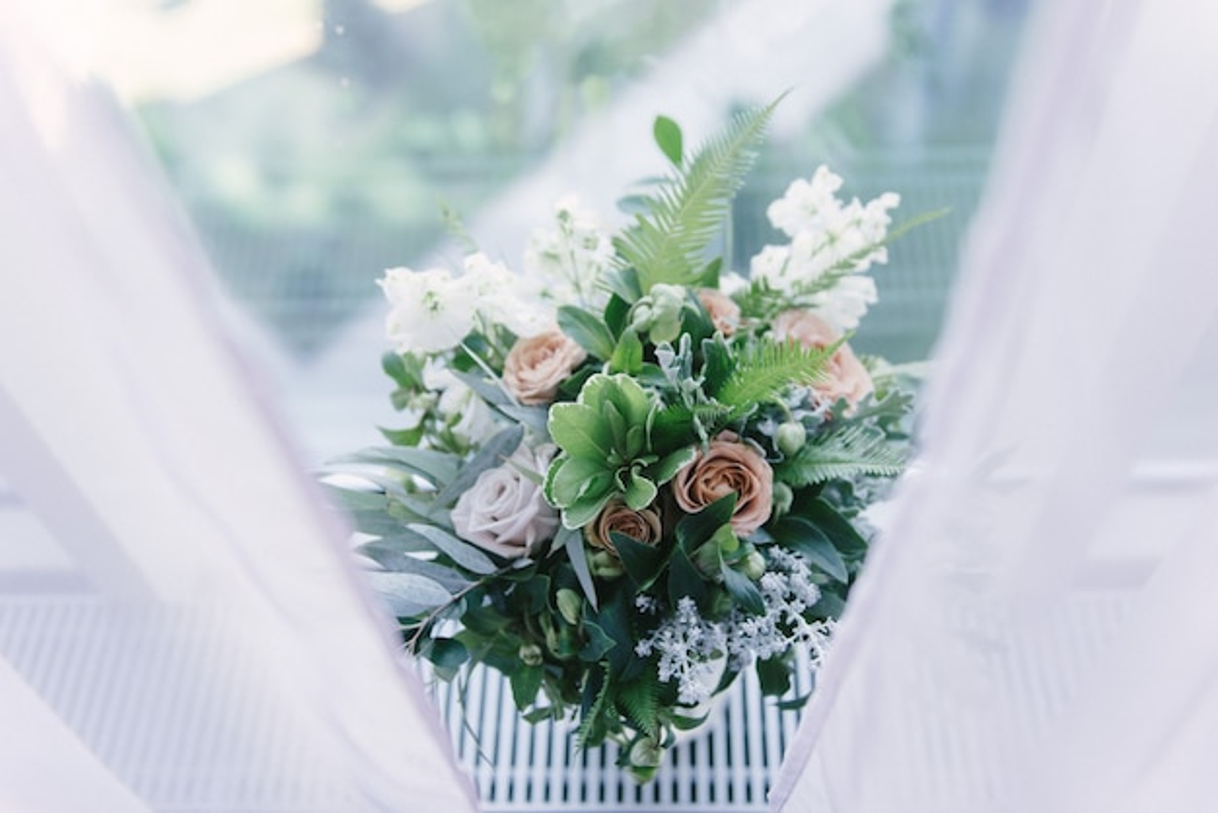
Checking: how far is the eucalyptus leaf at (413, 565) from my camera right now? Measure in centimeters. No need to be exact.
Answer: Depth: 106 cm.
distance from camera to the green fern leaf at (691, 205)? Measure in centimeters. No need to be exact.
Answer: 105 cm from the camera.
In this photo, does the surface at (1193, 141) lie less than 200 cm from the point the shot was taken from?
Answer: yep
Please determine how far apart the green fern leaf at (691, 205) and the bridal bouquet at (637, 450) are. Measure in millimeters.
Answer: Estimated: 141 mm.
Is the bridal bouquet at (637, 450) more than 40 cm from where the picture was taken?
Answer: yep
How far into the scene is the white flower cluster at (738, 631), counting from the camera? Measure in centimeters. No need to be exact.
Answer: About 105 cm.
